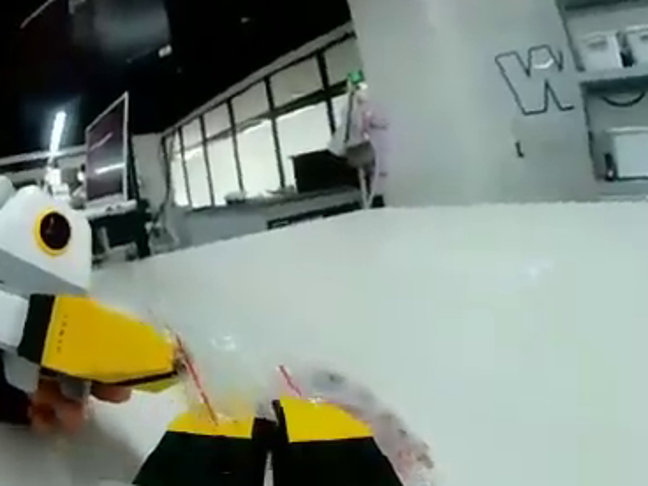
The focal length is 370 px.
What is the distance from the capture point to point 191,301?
0.415 meters

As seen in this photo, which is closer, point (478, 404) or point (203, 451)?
point (203, 451)

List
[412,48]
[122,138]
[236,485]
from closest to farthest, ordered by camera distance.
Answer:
[236,485], [122,138], [412,48]

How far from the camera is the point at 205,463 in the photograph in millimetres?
68

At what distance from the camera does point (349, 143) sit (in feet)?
9.241

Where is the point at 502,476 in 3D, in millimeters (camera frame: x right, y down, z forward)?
(77, 94, 119)

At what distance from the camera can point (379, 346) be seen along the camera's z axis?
262 mm

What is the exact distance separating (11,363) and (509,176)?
2774 mm

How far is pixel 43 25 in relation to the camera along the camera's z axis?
665mm

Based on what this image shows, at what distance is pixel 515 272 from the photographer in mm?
379

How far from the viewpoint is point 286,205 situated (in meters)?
2.583

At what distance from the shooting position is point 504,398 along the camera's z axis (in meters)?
0.172

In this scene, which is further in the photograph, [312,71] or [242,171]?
[242,171]

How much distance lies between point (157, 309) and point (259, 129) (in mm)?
4493

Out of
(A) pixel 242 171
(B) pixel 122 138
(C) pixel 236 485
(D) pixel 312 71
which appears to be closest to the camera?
(C) pixel 236 485

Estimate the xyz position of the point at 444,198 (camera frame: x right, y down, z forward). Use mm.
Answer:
(933, -331, 2757)

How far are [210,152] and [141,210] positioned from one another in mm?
4651

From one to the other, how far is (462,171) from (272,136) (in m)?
2.626

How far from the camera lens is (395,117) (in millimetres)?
2852

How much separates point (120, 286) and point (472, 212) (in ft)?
2.581

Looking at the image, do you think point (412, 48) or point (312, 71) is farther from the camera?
point (312, 71)

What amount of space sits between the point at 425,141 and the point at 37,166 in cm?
506.0

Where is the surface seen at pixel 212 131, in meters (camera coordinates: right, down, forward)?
(-1.545, -1.582, 4.926)
